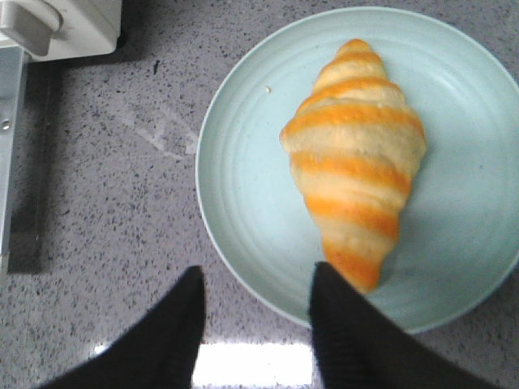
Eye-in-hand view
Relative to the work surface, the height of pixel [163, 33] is 0.0 centimetres.
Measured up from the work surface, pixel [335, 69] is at 3.6 centimetres.
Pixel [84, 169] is 0.0 centimetres above the work surface.
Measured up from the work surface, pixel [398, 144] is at 4.2 centimetres.
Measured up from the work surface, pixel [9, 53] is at 4.0 centimetres.
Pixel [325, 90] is 3.9 centimetres above the work surface.
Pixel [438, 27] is 2.7 centimetres above the work surface.
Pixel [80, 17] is 7.0 centimetres above the work surface.
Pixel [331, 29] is 1.7 centimetres above the work surface.
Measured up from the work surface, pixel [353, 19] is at 2.2 centimetres.
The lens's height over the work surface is 25.9 centimetres.
